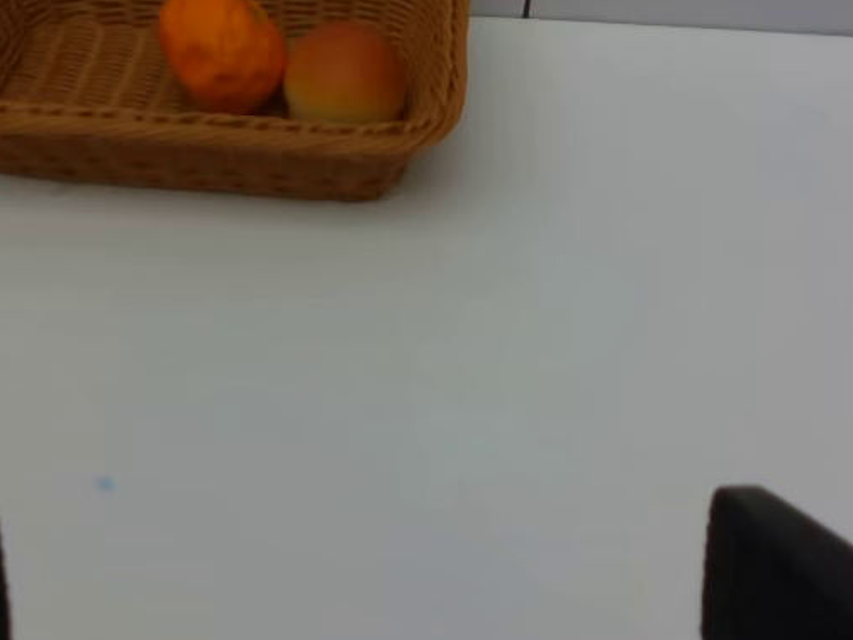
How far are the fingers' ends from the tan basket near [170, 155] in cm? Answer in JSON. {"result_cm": 38.0}
